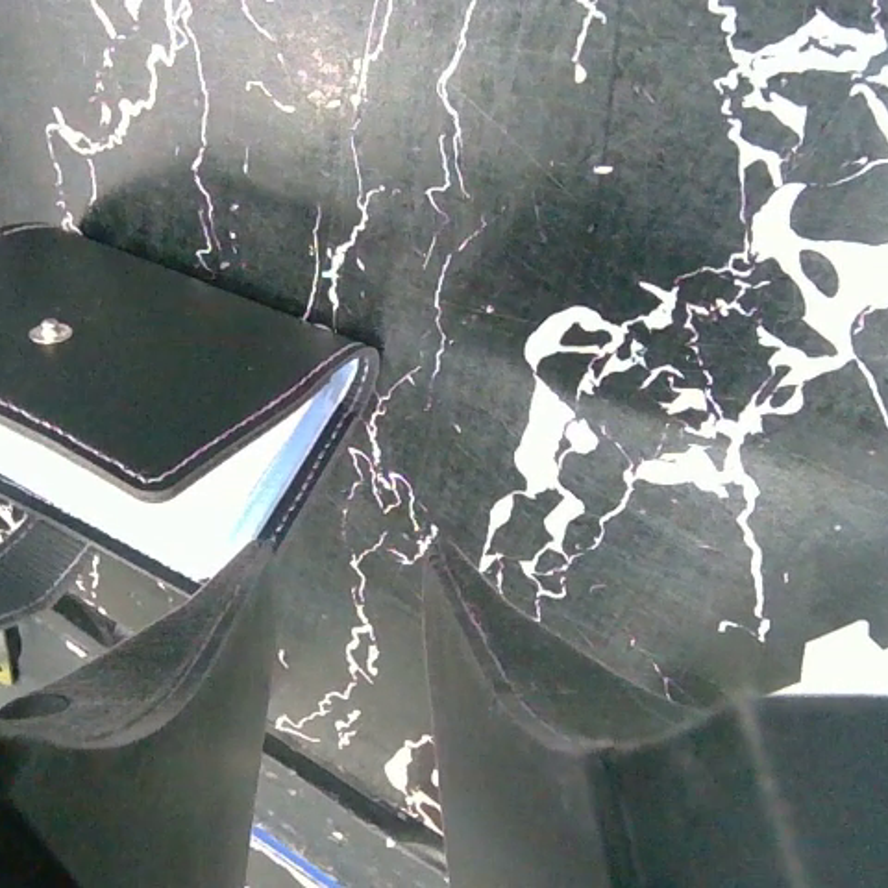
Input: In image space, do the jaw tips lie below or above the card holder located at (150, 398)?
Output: Below
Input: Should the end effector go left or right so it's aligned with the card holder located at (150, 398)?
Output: Left
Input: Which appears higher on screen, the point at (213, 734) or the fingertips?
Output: The fingertips
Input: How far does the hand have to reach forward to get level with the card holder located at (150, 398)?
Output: 3.1 centimetres
